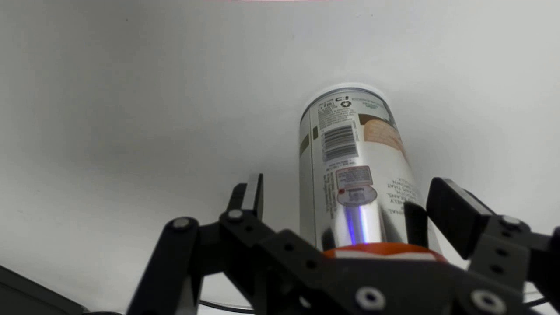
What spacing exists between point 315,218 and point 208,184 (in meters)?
0.180

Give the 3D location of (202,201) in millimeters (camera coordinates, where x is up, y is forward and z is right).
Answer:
(-49, 332, -81)

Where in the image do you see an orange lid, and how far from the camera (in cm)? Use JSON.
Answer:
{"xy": [380, 250], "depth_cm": 13.0}

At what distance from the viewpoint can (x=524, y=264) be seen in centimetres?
8.4

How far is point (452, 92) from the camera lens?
214mm

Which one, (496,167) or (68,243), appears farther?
(68,243)

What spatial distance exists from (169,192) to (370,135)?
23.2cm

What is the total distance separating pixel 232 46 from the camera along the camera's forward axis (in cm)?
19.9

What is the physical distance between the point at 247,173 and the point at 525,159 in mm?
245

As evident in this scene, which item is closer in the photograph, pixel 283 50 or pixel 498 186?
pixel 283 50

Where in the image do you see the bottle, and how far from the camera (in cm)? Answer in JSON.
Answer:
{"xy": [356, 166], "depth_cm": 16.0}

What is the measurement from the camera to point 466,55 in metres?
0.194

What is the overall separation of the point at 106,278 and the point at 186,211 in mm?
283

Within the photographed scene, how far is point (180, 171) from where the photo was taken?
0.298m

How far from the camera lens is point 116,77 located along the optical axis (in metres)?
0.222

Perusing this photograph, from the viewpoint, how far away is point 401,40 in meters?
0.189

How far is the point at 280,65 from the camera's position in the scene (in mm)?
207

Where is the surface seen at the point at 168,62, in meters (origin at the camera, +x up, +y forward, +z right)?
(0.066, 0.210, -0.075)

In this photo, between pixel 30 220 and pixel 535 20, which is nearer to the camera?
pixel 535 20
